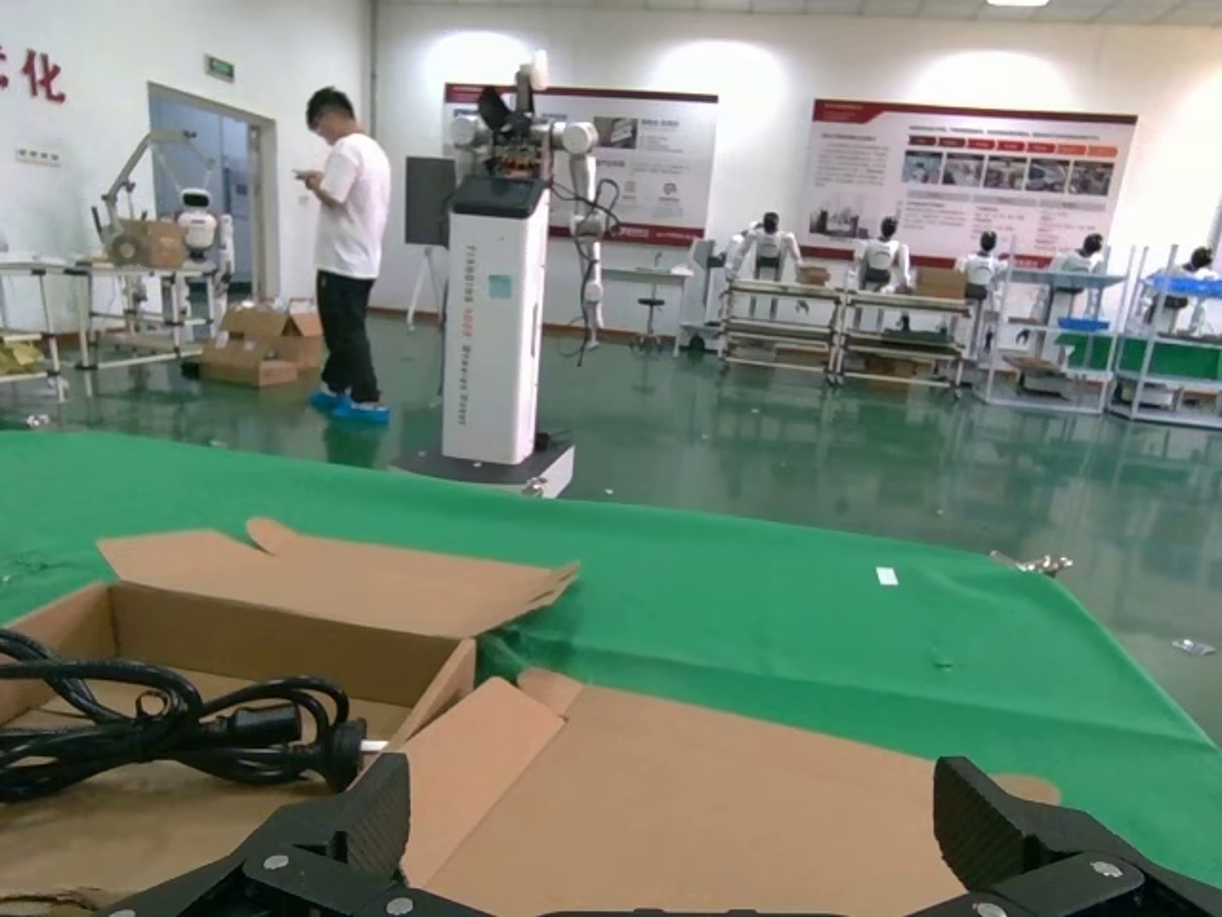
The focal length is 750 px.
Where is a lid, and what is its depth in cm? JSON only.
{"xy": [384, 587], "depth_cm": 57.0}
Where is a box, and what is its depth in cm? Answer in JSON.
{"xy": [936, 281], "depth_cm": 569.1}
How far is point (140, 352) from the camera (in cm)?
495.1
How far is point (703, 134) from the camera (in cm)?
605.5
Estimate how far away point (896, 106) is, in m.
5.80
